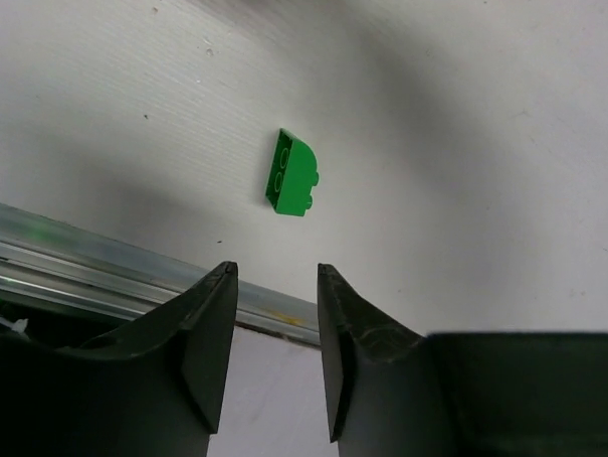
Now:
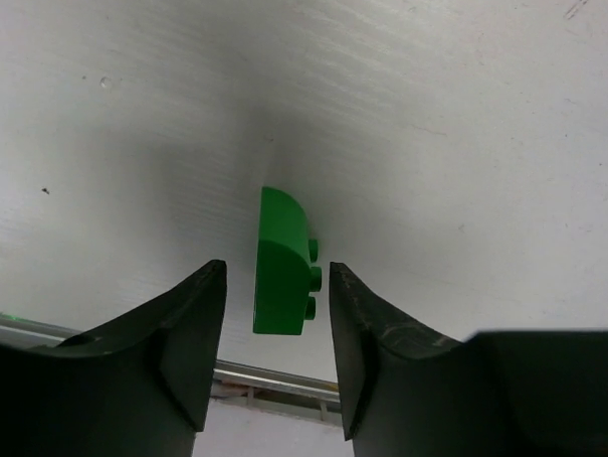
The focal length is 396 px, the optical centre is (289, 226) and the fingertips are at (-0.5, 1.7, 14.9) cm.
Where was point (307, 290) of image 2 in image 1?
[310, 185]
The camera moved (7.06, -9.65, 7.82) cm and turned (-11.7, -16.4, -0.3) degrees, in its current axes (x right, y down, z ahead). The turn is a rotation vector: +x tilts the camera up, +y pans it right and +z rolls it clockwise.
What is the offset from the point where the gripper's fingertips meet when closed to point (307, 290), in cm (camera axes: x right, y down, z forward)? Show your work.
Same point in image 1: (310, 185)
Lens distortion: small
Corrected for the turn = (310, 185) rotated by (11.7, 16.4, 0.3) degrees = (433, 95)
Disparity in y = 95 − 290 = -195 px
Pixels from centre = 95 − 226 = -131 px
Depth = (focal length × move down − pixels from centre × move ahead) ÷ disparity = (396 × (-9.65) − (-131) × 7.82) ÷ (-195) = (-3821.4 − (-1024.42)) ÷ (-195) = -2796.98 ÷ (-195) = 14.3 cm
Right of the camera = (x − centre x) × depth ÷ focal length = (307 − 289) × 14.3 ÷ 396 = 0.7 cm
Down from the camera = (y − centre y) × depth ÷ focal length = (290 − 226) × 14.3 ÷ 396 = 2.3 cm
From the fingertips = (right, down, depth) − fingertips = (0.7, 2.3, 14.3) − (-0.5, 1.7, 14.9) = (1.2, 0.6, -0.6) cm
If I closed now, would that point be between the fingertips? yes
